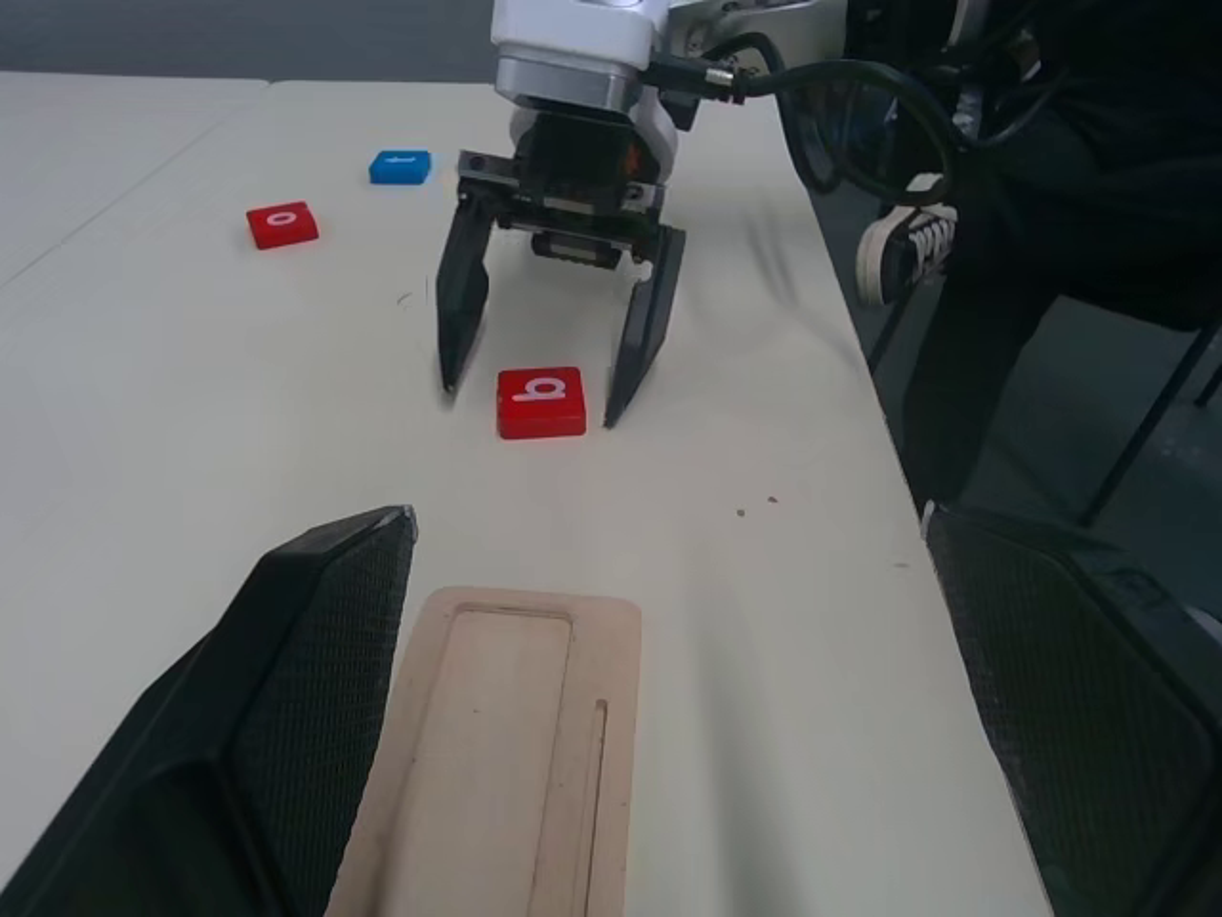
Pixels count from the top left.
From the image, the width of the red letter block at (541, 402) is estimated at 30 mm.
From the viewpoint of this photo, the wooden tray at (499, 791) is 168 mm away.
